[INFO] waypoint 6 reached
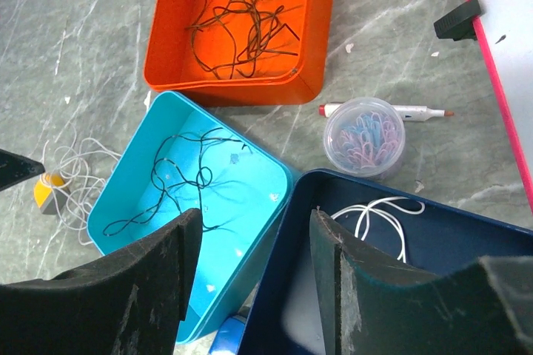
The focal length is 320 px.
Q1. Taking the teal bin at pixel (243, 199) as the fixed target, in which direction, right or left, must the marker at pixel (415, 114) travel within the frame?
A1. left

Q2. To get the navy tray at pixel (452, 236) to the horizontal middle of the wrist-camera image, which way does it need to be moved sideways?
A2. left

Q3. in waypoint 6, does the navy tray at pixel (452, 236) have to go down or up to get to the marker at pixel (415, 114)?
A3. up

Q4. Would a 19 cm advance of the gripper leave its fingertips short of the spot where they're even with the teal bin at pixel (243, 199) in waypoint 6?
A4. no

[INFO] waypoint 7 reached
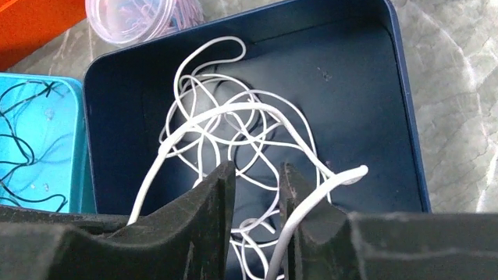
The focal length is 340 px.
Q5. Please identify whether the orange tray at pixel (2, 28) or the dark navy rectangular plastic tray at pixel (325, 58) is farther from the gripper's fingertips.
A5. orange tray

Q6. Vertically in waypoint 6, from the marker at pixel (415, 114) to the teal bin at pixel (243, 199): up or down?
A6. down

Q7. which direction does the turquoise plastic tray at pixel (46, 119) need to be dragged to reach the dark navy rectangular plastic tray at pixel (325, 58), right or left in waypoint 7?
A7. right

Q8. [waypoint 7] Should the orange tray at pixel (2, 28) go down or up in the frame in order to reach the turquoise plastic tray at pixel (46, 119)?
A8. down

